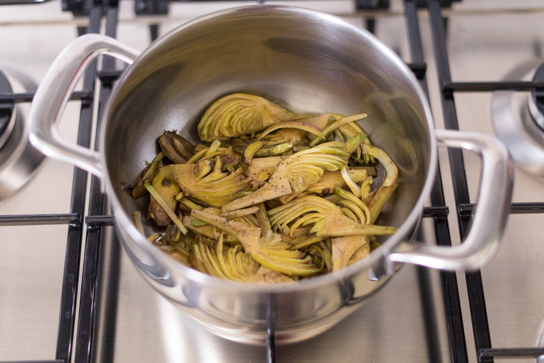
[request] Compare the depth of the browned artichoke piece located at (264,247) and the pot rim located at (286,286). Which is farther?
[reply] The browned artichoke piece
